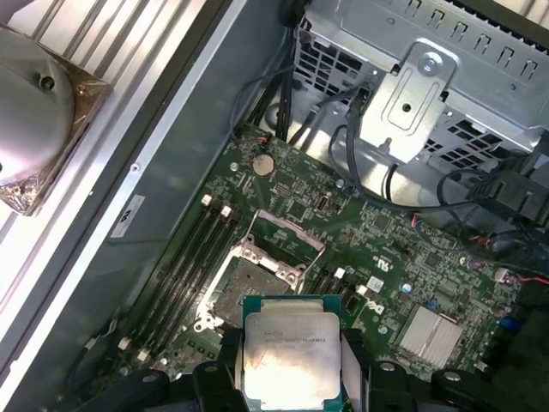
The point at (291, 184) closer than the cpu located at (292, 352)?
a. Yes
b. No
b.
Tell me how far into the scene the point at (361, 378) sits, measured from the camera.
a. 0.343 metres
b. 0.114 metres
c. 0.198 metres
b.
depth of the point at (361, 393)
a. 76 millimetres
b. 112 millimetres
b.
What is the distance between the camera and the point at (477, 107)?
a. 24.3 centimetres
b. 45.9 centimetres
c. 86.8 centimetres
a.
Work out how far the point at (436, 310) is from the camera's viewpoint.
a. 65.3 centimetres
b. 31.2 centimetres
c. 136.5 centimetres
b.
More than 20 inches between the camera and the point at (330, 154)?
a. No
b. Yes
a.
